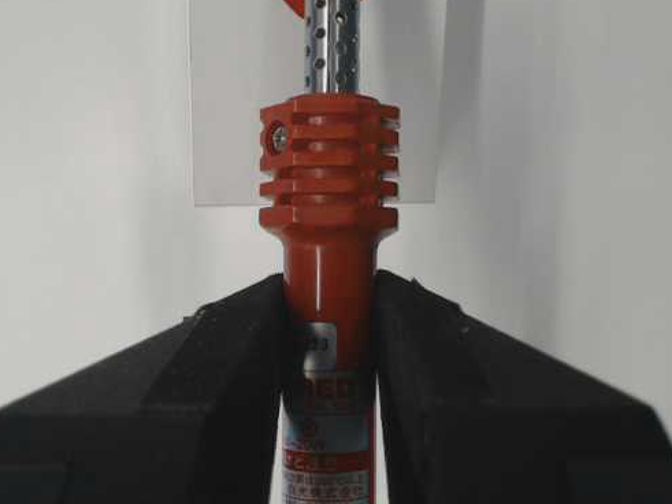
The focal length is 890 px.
Is the spot at 133,364 further away from the camera than the spot at 638,449? True or false?
Answer: True
Depth order question: does the spot at 582,21 come after the spot at 121,443 going away from the camera? True or false?
Answer: True
